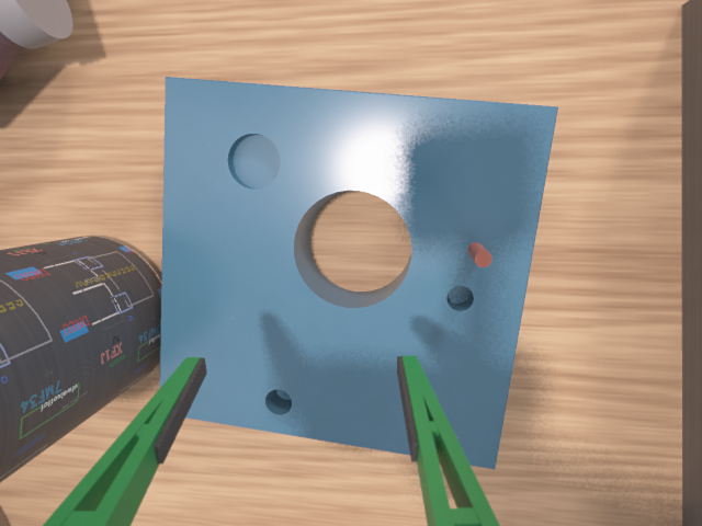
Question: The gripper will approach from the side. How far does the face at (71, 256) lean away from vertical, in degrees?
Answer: 0

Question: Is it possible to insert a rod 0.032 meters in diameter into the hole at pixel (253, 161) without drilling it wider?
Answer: no

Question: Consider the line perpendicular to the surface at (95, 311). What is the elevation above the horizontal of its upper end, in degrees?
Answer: 0

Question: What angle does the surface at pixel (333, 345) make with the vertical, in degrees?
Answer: 90

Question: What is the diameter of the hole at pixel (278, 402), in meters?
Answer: 0.011

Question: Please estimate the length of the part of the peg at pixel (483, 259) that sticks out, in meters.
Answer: 0.020

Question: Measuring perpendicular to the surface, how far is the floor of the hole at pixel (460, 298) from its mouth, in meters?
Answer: 0.011

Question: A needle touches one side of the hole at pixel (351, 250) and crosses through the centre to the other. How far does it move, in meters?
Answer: 0.045

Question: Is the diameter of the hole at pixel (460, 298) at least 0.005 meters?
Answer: yes

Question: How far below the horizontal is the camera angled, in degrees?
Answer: 77

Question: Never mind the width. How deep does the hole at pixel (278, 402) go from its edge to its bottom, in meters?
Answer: 0.013

